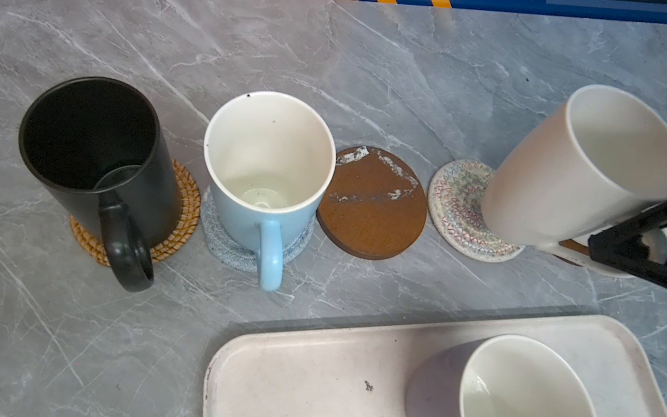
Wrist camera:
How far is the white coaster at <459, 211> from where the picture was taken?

About 36.4 cm.

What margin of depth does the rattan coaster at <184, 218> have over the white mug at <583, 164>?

About 6.2 cm.

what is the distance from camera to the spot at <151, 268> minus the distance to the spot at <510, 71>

About -23.4 cm.

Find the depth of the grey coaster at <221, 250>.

About 28.8 cm.

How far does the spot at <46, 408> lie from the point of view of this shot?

About 21.4 cm.

